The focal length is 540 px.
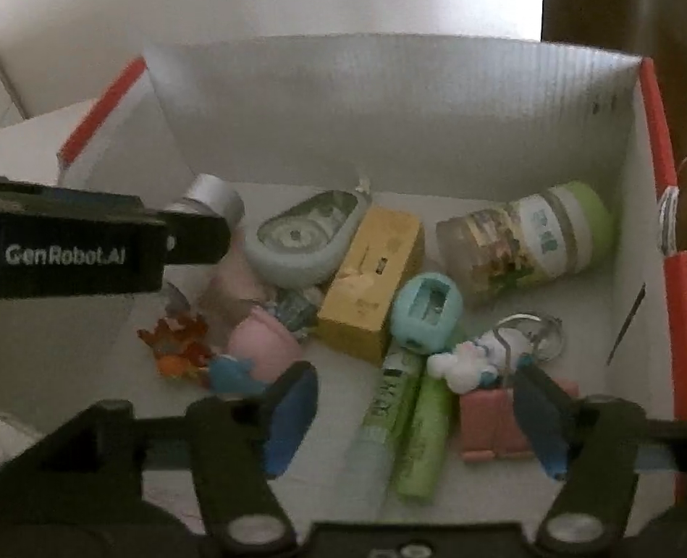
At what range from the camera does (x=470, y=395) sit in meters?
0.212

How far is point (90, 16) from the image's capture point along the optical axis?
100.3 cm

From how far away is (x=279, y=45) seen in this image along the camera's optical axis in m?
0.259

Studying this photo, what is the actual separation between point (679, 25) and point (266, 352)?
2200 millimetres

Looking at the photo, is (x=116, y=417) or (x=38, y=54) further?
(x=38, y=54)

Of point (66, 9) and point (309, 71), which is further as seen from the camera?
point (66, 9)

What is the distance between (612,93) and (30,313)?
299 mm

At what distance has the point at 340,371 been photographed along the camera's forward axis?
26.1cm

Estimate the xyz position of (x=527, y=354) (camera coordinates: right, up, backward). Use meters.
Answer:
(0.080, -0.034, -0.225)

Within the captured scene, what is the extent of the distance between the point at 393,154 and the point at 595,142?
11.1 centimetres

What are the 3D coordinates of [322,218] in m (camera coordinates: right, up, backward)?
(-0.011, 0.031, -0.276)

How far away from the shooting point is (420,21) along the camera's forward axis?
3.543 ft

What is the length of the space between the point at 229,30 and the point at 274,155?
909mm

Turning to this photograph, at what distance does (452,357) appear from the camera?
0.222m

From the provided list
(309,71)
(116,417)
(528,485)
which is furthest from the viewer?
(309,71)

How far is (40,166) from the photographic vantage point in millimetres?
431

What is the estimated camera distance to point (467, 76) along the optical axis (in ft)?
0.793

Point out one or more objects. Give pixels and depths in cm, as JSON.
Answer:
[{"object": "yellow box", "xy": [368, 290], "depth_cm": 24.8}, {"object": "teal sharpener", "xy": [426, 307], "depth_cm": 23.7}, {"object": "grey-green tape dispenser", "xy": [310, 237], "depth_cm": 26.5}, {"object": "silver-capped white bottle", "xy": [208, 192], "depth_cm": 26.8}, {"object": "green-lidded jar", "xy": [531, 237], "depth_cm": 23.5}, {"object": "pink toy", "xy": [263, 344], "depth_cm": 24.5}]
